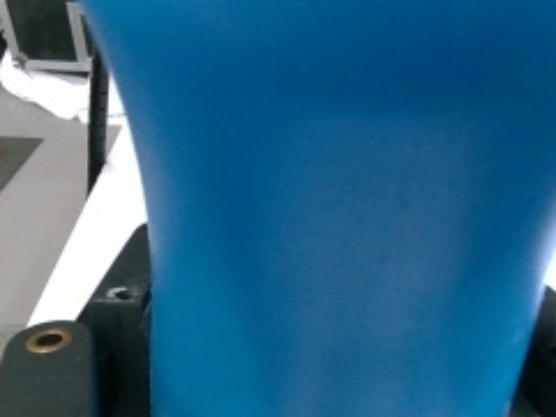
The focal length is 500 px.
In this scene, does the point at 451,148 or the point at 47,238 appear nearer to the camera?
the point at 451,148

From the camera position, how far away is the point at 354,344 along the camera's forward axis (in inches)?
2.40

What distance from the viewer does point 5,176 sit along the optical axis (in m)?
1.58

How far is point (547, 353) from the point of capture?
78mm

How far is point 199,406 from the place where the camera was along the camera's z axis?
0.227 feet

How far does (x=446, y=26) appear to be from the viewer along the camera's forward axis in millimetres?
41

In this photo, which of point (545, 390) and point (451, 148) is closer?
point (451, 148)

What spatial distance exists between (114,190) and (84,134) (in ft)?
5.45

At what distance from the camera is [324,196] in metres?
0.05

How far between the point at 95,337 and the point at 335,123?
53 mm

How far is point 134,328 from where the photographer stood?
7.6 cm

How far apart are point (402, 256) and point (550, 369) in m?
0.04

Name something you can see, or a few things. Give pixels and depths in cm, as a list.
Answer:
- blue bottle [347, 233]: 5.3 cm

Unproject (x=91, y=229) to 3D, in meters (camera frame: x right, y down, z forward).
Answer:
(-0.106, 0.012, 0.280)

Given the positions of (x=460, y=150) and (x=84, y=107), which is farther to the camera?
(x=84, y=107)

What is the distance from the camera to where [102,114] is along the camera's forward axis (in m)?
0.32

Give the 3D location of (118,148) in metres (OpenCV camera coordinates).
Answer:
(-0.113, -0.043, 0.354)

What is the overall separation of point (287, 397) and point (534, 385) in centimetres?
4.2
